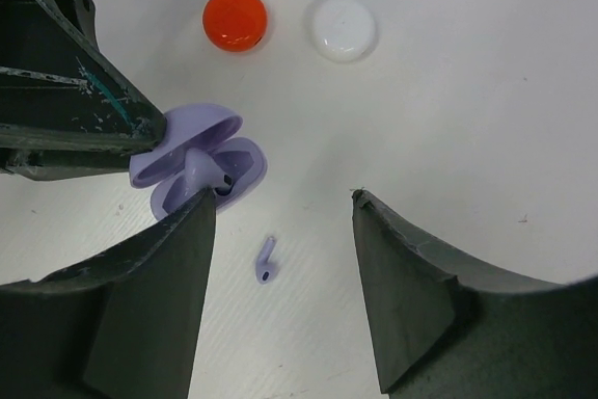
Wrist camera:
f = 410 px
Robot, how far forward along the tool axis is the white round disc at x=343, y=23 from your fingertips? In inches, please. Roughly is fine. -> About 7 inches
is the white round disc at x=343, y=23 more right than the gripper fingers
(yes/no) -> Yes
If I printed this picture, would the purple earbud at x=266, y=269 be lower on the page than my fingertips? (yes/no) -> Yes
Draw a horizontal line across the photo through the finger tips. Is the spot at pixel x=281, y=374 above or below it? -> Below
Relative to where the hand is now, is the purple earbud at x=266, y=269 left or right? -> Left
